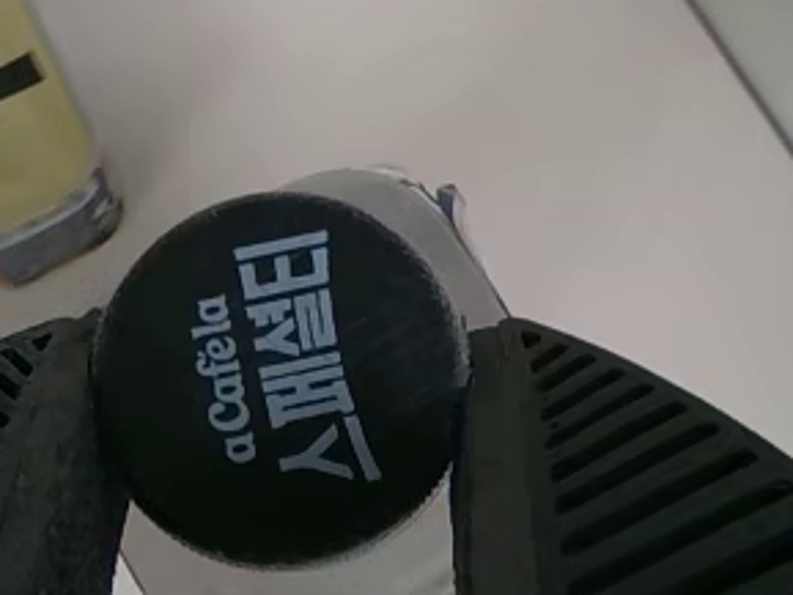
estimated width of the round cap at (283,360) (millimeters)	37
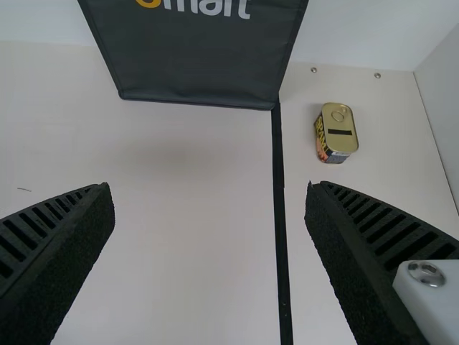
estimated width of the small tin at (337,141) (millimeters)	63
